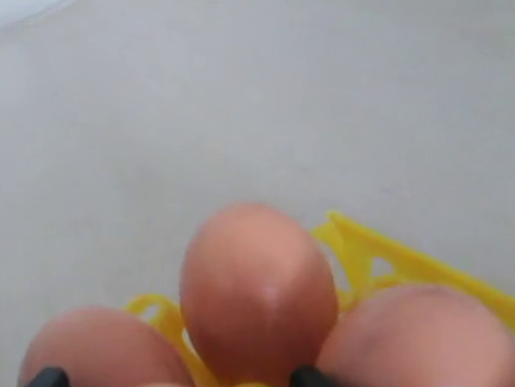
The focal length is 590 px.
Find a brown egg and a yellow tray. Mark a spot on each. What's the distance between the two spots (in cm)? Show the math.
Brown egg: pixel (258, 294), depth ≈ 13.7 cm
Yellow tray: pixel (361, 251), depth ≈ 23.7 cm
Difference in the image plane ≈ 5.5 cm
Depth difference = 23.7 − 13.7 = 10.0 cm
Straight-line distance = √(difference in the image plane² + depth difference²) = √(5.5² + 10.0²) = 11.4 cm
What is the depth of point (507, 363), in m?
0.106
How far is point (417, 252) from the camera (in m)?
0.228
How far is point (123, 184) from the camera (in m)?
0.326
